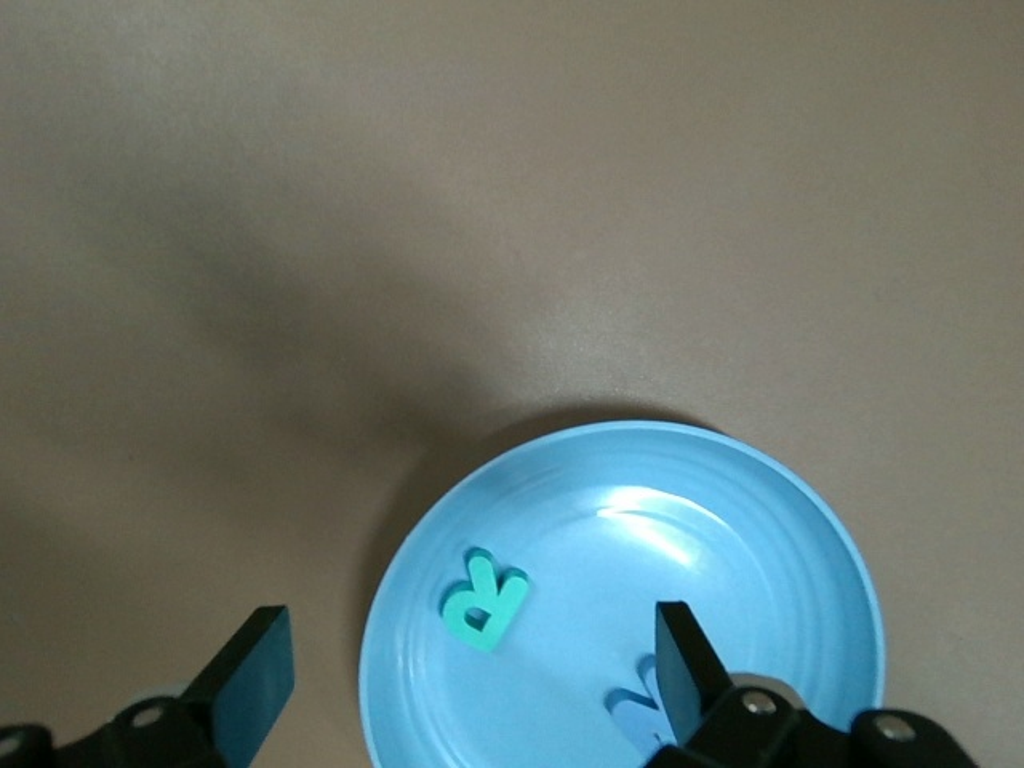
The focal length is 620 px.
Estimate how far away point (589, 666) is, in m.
0.247
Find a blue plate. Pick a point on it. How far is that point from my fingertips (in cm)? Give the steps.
Where the fingertips would meet: pixel (474, 612), depth ≈ 16.4 cm
Blue plate: pixel (751, 546), depth ≈ 24.4 cm
Forward = object depth − fingertip depth = 24.4 − 16.4 = 8.0 cm
Right of the fingertips ≈ 10.4 cm
Down from the fingertips ≈ 0.3 cm
Straight-line distance = √(forward² + right² + down²) = √(8.0² + 10.4² + 0.3²) = 13.1 cm
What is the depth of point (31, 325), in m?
0.226
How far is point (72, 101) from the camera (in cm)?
22.0
